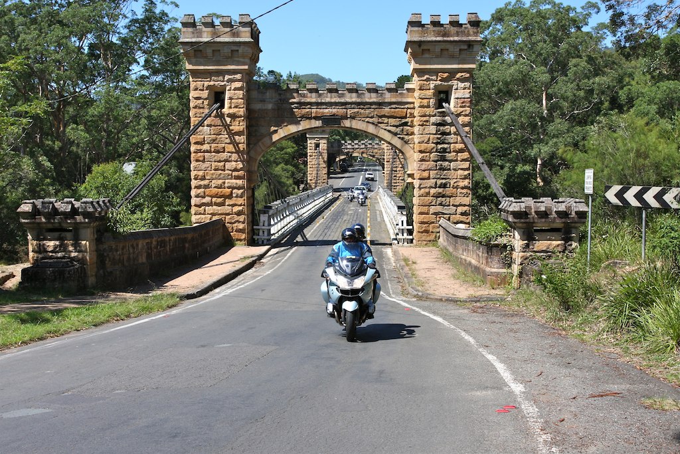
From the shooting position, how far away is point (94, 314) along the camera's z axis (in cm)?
1176

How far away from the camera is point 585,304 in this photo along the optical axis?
36.2 ft

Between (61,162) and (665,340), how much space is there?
39296 millimetres

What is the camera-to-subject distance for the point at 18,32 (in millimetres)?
39531

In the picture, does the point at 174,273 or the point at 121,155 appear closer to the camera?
the point at 174,273

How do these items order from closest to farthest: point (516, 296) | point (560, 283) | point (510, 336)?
1. point (510, 336)
2. point (560, 283)
3. point (516, 296)

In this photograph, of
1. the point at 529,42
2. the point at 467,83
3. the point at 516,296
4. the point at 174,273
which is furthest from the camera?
the point at 529,42

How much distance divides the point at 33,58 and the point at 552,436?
3963 cm

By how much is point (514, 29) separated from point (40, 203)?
147 feet

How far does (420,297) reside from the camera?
600 inches

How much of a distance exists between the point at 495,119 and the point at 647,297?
40.2 m

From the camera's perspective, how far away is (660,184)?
2303 centimetres

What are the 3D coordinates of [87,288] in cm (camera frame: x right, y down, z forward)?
(-515, 125, 1495)

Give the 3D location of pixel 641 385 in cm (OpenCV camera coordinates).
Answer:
(278, 147, 677)

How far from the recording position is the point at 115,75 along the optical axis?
4428 centimetres

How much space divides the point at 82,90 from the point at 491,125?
2596 centimetres

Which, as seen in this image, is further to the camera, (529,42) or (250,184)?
(529,42)

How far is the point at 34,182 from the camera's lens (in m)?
33.9

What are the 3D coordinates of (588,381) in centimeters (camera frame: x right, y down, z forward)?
(237, 147, 697)

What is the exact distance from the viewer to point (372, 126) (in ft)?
90.9

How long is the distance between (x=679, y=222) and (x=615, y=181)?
12485 millimetres

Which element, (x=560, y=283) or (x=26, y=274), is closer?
(x=560, y=283)

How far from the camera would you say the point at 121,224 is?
16.7 metres
